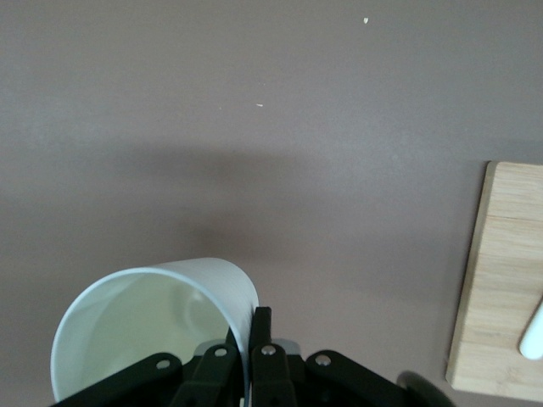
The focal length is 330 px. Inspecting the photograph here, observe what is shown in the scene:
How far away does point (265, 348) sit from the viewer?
11.8 cm

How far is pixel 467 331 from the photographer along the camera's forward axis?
327 millimetres

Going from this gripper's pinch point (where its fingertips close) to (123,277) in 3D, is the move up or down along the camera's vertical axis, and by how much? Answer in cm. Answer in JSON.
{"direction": "up", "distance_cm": 2.5}

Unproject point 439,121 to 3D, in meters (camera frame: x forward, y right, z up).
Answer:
(0.315, 0.160, 0.080)

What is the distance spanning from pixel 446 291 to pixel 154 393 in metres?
0.32

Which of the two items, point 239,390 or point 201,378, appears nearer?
point 201,378

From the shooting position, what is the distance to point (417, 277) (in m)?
0.34

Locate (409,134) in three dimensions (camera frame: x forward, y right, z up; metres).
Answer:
(0.319, 0.132, 0.069)

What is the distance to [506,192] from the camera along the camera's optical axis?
1.005 feet

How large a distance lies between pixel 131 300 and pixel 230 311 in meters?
0.07

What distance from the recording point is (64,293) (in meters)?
0.36

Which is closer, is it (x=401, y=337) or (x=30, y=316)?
(x=401, y=337)

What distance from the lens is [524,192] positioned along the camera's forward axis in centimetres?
30.5

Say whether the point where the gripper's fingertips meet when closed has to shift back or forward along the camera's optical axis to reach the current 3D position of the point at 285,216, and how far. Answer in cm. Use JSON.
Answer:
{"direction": "forward", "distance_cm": 17.3}

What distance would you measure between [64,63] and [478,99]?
0.41 metres

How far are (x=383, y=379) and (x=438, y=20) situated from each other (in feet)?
1.07

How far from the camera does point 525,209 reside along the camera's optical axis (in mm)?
307

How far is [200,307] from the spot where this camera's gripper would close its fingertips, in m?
0.06

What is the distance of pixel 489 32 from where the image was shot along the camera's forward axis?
11.90 inches

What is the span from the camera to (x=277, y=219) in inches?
13.28

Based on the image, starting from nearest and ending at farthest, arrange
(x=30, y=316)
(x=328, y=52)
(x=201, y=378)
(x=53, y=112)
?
1. (x=201, y=378)
2. (x=328, y=52)
3. (x=53, y=112)
4. (x=30, y=316)

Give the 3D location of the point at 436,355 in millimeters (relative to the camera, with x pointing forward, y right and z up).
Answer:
(346, 173, -161)

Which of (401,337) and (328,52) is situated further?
(401,337)

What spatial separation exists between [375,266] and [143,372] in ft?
0.91

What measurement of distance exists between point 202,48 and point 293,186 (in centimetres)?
16.1

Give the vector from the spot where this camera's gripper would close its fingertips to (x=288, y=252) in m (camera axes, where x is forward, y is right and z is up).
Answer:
(0.177, 0.026, 0.011)

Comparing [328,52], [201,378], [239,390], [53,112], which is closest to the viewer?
[201,378]
